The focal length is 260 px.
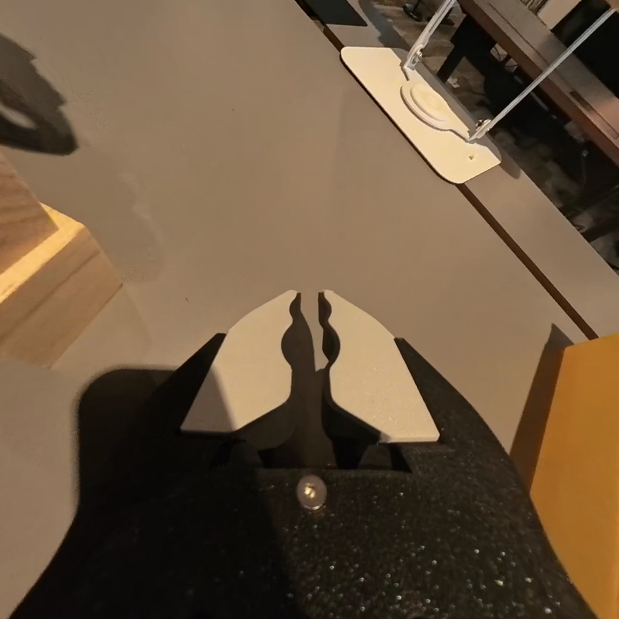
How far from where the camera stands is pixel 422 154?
0.30 meters

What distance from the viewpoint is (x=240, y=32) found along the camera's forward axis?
268 mm

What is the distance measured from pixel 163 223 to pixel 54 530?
6.12 inches

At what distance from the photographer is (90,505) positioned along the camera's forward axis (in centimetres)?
5.0

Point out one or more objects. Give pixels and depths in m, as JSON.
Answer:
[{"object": "bottom cube", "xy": [50, 278], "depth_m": 0.095}]

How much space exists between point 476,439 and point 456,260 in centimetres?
23.2

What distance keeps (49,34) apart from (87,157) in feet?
0.38

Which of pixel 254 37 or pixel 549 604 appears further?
pixel 254 37

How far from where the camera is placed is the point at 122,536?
43mm

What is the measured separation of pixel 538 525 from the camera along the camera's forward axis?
1.89 inches

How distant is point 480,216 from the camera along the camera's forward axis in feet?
0.98

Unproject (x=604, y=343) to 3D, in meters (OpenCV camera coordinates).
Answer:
(0.257, 0.029, 0.226)

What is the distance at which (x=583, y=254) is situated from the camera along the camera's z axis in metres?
0.35

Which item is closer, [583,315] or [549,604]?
[549,604]

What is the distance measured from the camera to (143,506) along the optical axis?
0.162 ft

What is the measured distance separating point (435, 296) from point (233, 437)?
211mm

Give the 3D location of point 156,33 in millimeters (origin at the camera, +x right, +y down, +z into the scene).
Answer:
(-132, -239, 225)

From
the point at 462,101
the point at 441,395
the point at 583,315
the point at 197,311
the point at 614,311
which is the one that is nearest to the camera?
the point at 441,395
